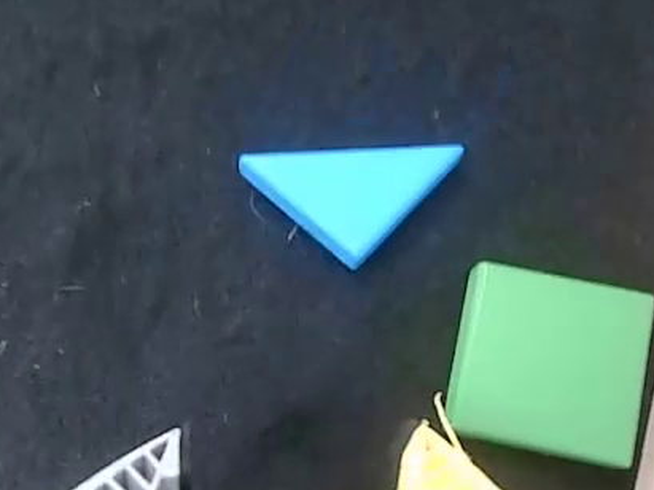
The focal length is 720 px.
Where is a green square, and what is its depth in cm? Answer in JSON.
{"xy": [551, 360], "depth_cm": 14.2}
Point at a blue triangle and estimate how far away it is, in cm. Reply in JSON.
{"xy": [352, 193], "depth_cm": 15.4}
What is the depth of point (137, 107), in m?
0.168
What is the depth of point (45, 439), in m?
0.157
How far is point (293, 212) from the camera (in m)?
0.157
